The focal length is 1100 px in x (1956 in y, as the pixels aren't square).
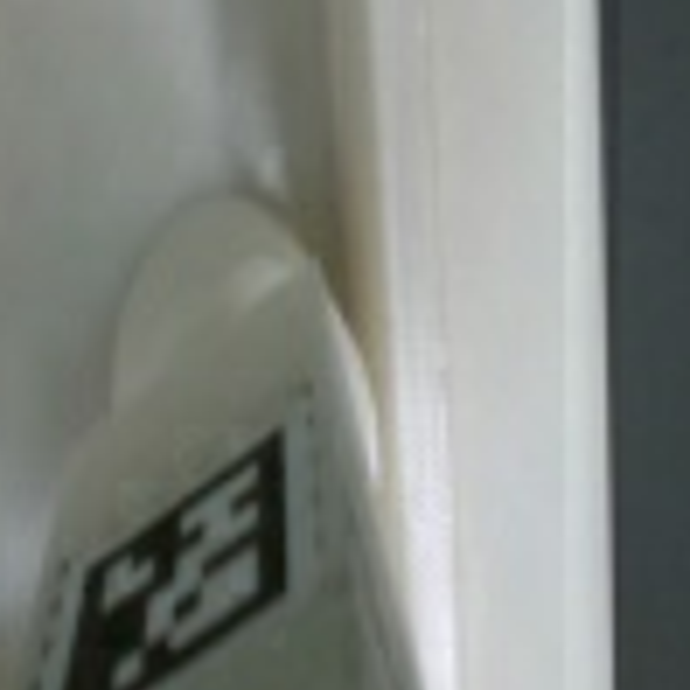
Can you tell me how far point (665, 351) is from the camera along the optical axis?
0.589ft

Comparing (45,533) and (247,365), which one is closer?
(247,365)

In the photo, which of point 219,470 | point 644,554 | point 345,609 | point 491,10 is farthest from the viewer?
point 644,554

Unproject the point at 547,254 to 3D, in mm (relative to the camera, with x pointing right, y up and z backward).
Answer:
(24, 6, -141)

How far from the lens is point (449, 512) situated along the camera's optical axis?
142 mm

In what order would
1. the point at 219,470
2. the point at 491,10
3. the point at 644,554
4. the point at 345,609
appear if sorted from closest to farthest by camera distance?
1. the point at 345,609
2. the point at 219,470
3. the point at 491,10
4. the point at 644,554

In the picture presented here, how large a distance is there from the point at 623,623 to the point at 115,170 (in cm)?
9.2

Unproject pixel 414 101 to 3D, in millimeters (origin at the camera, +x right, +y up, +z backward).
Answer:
(8, 16, -134)

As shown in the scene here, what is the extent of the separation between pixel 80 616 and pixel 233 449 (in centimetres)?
1.7

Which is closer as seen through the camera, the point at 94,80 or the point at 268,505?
the point at 268,505

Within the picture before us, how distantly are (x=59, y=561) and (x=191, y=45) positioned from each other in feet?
0.193

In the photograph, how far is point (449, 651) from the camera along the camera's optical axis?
145mm

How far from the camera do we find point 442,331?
139 mm

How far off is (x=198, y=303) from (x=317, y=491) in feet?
0.181

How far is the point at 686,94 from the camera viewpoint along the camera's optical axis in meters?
0.174

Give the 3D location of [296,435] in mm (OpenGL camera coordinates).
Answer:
(-4, -4, -96)

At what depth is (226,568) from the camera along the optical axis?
0.086 metres

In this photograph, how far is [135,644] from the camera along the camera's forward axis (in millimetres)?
84

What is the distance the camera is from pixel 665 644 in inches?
7.39

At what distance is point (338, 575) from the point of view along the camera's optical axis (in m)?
0.078

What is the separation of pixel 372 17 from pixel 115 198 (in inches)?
1.62

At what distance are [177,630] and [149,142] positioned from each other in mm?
75

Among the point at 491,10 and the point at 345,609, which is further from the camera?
the point at 491,10
